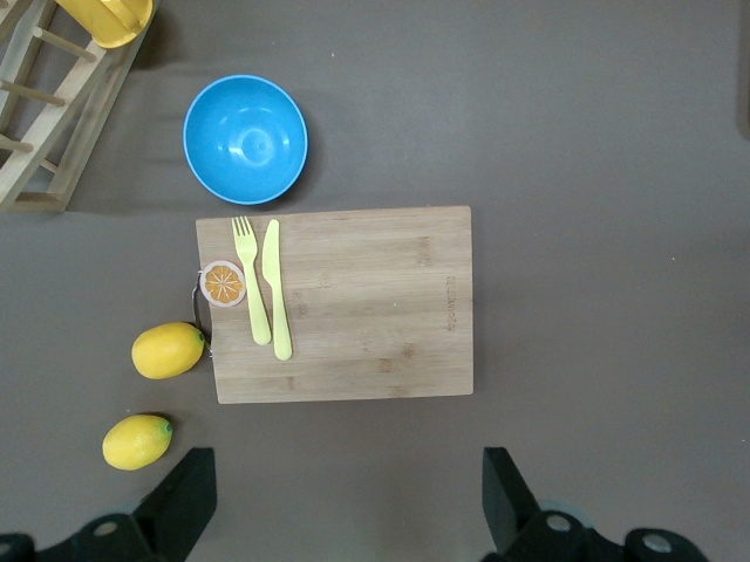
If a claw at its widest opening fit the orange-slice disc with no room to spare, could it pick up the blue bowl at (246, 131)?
No
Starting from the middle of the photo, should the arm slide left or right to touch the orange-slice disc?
Left
